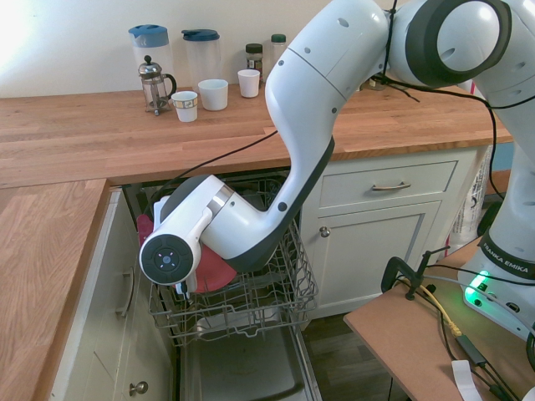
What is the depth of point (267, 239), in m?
0.490
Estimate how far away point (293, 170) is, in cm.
44.9
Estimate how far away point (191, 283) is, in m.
0.614
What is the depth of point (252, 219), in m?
0.501
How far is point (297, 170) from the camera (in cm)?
44.5
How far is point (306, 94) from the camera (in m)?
0.387
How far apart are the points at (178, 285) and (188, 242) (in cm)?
20.2
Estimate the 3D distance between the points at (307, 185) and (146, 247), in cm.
23.3
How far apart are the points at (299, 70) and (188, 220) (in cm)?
24.5
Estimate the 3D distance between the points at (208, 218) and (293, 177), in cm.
13.7
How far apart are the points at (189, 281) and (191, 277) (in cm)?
0.7
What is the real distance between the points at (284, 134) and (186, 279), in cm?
34.5
